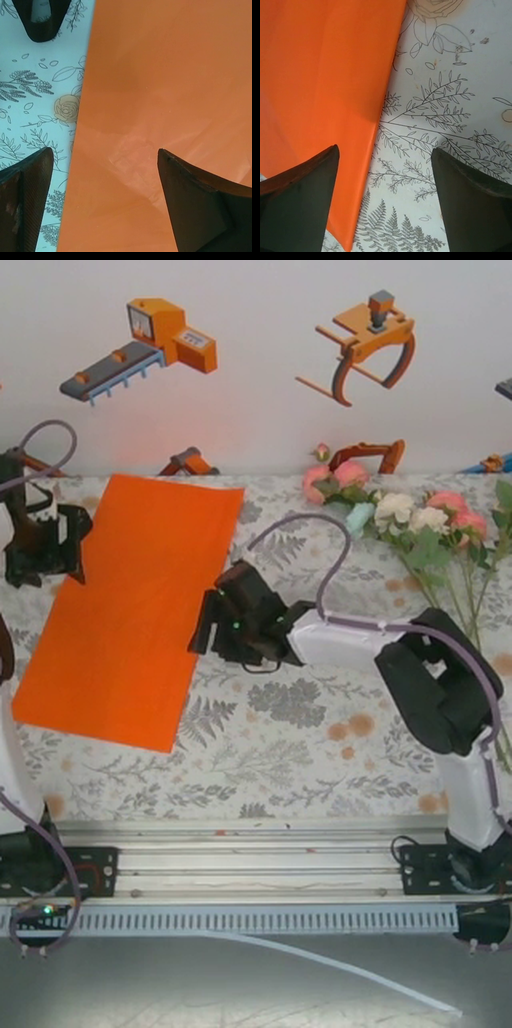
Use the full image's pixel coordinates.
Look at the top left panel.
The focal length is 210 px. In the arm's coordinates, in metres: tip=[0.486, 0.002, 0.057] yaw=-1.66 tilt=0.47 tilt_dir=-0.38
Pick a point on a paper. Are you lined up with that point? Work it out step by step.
Paper: pixel (173, 79)
Where the gripper would land: (98, 126)
Error right in the picture ≈ 0.066 m
Error up in the picture ≈ 0.042 m
Picture right, in the arm's axes = (cos(yaw), sin(yaw)) = (cos(-1.66), sin(-1.66)) = (-0.089, -0.996)
Picture up, in the arm's axes = (-sin(yaw), cos(yaw)) = (0.996, -0.089)
Move = error right × picture right + error up × picture up = 0.066 × (-0.089, -0.996) + 0.042 × (0.996, -0.089) = (0.036, -0.069) m
New position = tip + move = (0.486, 0.002) + (0.036, -0.069) = (0.522, -0.067) m
Distance to move = √(0.036² + (-0.069)²) = 0.078 m
Lined up (within 0.02 m)? 0.078 ≥ 0.02, so no
